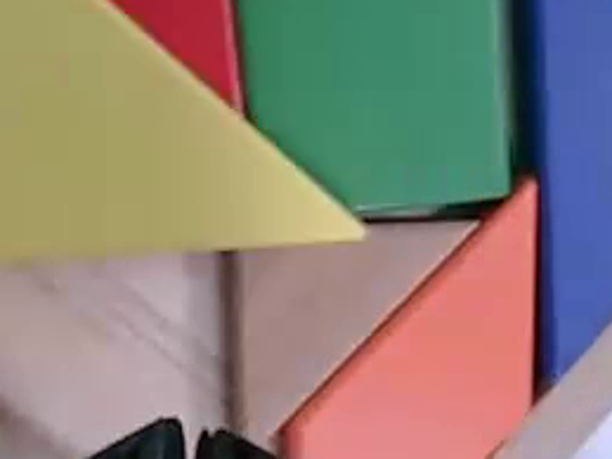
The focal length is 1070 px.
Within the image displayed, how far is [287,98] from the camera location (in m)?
0.148

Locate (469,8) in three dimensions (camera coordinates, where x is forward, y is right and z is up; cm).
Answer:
(15.0, 2.2, 3.0)

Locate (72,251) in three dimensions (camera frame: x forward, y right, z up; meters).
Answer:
(0.145, -0.032, -0.003)

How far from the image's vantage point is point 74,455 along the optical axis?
0.505 feet

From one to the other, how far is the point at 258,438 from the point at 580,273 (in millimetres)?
52

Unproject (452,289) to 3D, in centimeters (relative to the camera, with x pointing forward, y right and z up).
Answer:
(15.3, 2.0, -0.9)

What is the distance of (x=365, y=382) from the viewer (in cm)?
15.3

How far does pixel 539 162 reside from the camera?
154 millimetres

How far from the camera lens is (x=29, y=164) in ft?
0.468

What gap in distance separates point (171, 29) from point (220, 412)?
0.181 ft

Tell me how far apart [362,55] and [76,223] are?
0.045m

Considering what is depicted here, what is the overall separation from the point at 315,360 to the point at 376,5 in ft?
0.163

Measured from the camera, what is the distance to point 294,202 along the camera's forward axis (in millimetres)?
148

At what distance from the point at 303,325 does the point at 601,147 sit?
48mm

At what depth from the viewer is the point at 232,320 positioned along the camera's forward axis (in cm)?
15.5

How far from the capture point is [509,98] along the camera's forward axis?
0.156 m

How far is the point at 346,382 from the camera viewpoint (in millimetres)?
153
